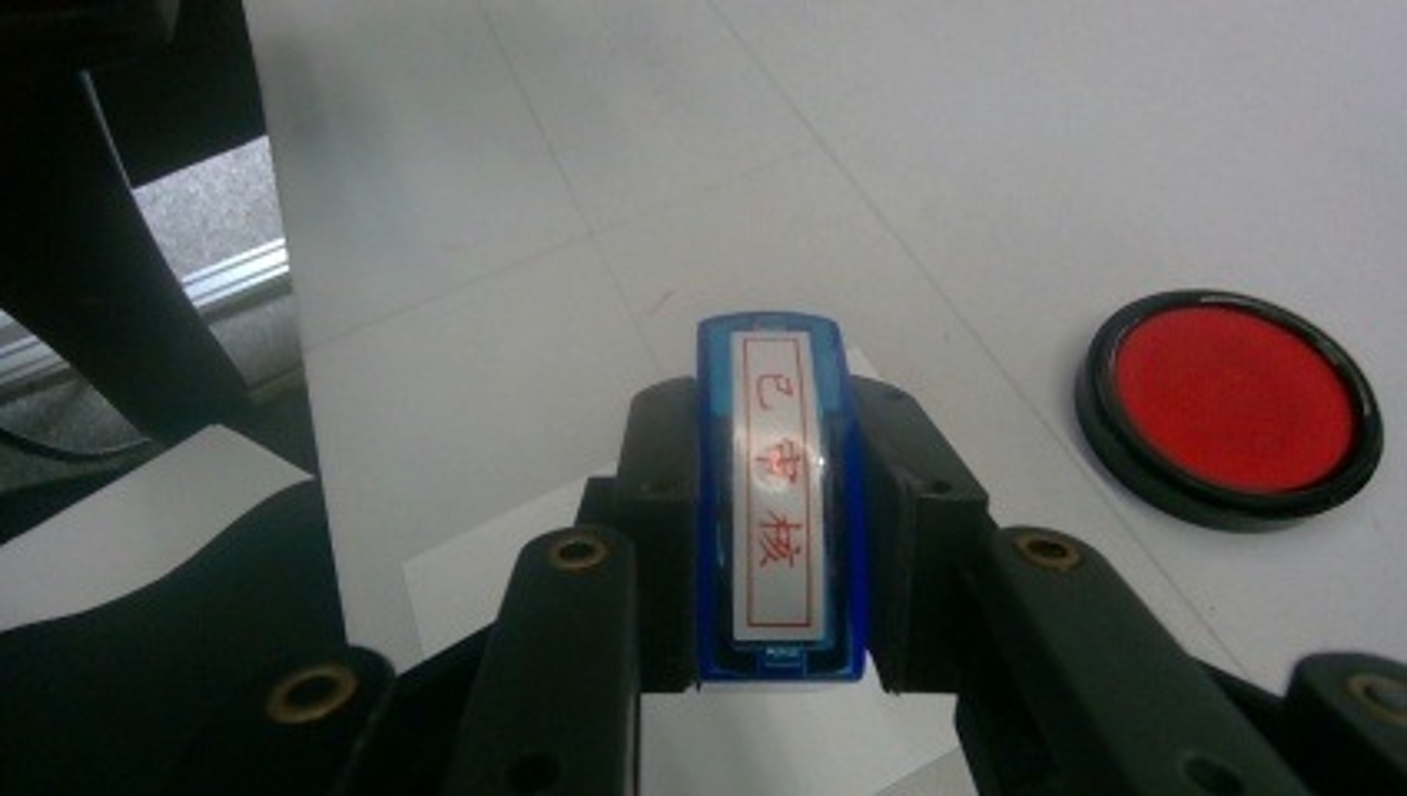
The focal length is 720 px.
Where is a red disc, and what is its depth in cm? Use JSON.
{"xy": [1232, 393], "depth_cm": 18.8}
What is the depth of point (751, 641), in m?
0.09
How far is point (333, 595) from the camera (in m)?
0.22
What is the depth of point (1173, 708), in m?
0.05
